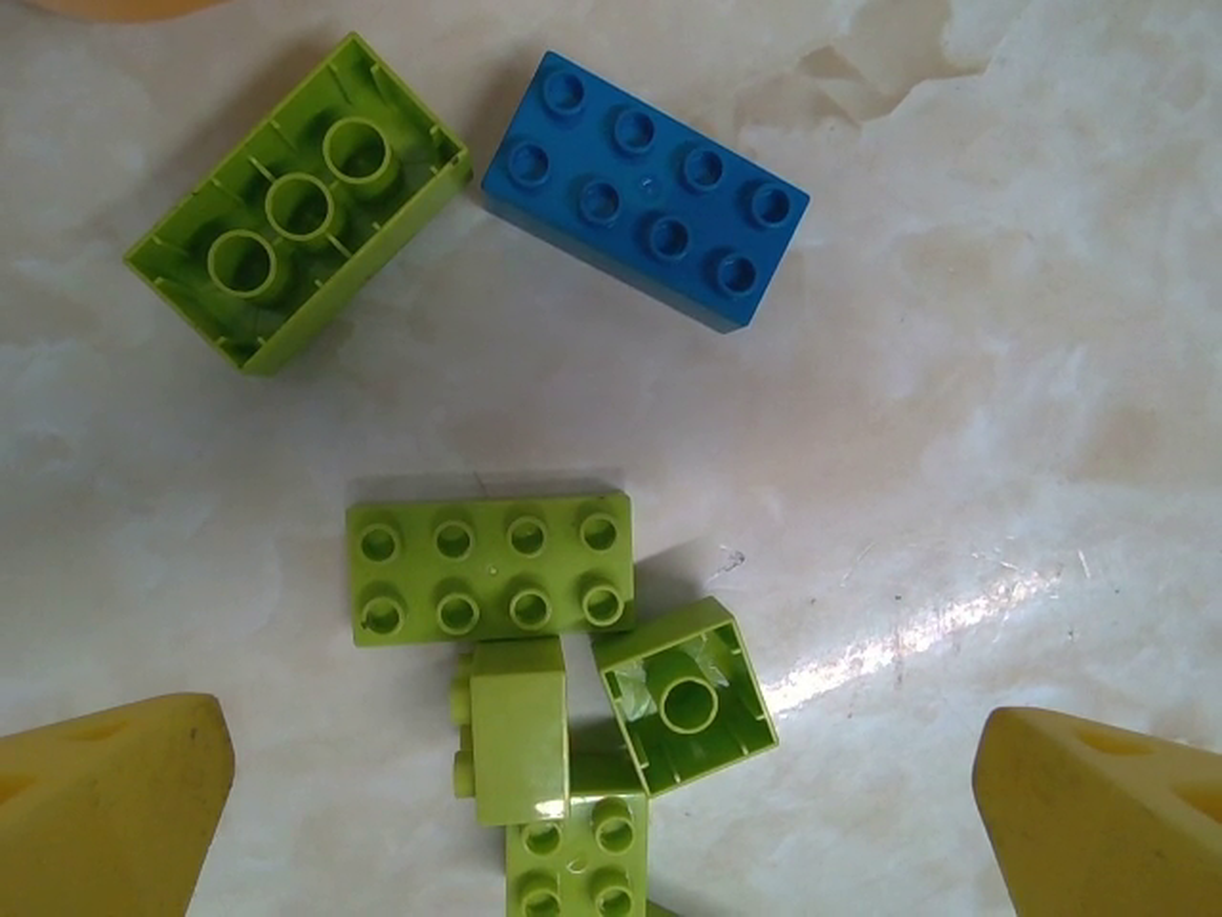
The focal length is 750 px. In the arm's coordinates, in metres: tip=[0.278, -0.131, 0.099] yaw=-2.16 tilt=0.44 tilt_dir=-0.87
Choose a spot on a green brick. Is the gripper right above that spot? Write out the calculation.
Green brick: pixel (260, 256)
Spot straight below the gripper: (559, 604)
Gap right in the picture ~ -0.062 m
Gap up in the picture ~ 0.075 m
Picture right, in the arm's axes = (cos(yaw), sin(yaw)) = (cos(-2.16), sin(-2.16)) = (-0.556, -0.831)
Picture up, in the arm's axes = (-sin(yaw), cos(yaw)) = (0.831, -0.556)
Move = gap right * picture right + gap up * picture up = -0.062 * (-0.556, -0.831) + 0.075 * (0.831, -0.556) = (0.097, 0.010) m
Target = tip + move = (0.278, -0.131) + (0.097, 0.010) = (0.375, -0.121) m
Length of the move = sqrt(0.097**2 + 0.010**2) = 0.098 m
Lined up (within 0.02 m)? 0.098 >= 0.02, so no
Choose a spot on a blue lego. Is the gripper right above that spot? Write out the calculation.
Blue lego: pixel (596, 172)
Spot straight below the gripper: (559, 604)
Gap right in the picture ~ 0.007 m
Gap up in the picture ~ 0.092 m
Picture right, in the arm's axes = (cos(yaw), sin(yaw)) = (cos(-2.16), sin(-2.16)) = (-0.556, -0.831)
Picture up, in the arm's axes = (-sin(yaw), cos(yaw)) = (0.831, -0.556)
Move = gap right * picture right + gap up * picture up = 0.007 * (-0.556, -0.831) + 0.092 * (0.831, -0.556) = (0.073, -0.057) m
Target = tip + move = (0.278, -0.131) + (0.073, -0.057) = (0.351, -0.188) m
Length of the move = sqrt(0.073**2 + (-0.057)**2) = 0.093 m
Lined up (within 0.02 m)? 0.093 >= 0.02, so no
